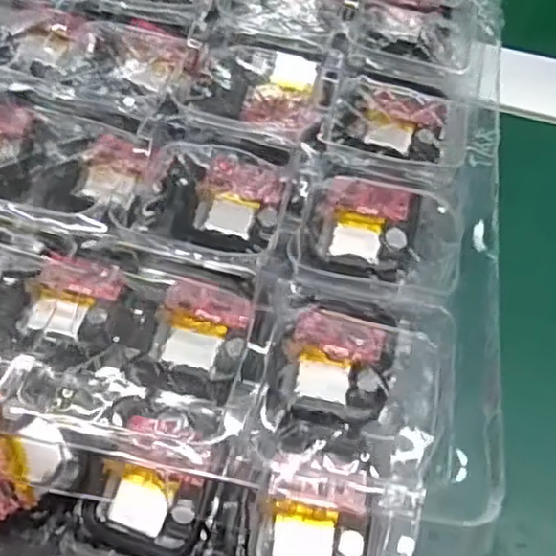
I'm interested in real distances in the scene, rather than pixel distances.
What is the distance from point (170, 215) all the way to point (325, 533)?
0.408 ft

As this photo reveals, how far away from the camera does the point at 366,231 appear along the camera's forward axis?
262 mm

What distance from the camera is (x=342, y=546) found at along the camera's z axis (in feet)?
0.68

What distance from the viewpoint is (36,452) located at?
0.730ft

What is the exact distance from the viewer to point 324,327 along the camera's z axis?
239 mm

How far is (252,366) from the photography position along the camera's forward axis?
0.23 metres

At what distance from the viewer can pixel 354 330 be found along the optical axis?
23.6 cm

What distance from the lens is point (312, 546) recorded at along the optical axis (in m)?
0.21

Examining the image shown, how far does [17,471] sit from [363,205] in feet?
0.50

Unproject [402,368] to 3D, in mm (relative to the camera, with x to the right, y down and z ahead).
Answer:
(40, 30, 228)

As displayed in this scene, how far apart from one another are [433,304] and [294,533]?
84 millimetres

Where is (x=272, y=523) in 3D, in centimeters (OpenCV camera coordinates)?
(-0.2, 7.5, 21.4)

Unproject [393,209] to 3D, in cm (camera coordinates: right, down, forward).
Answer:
(4.3, -2.6, 26.3)

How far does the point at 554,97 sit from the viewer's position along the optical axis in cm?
36.4

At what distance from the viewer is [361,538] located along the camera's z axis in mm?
207
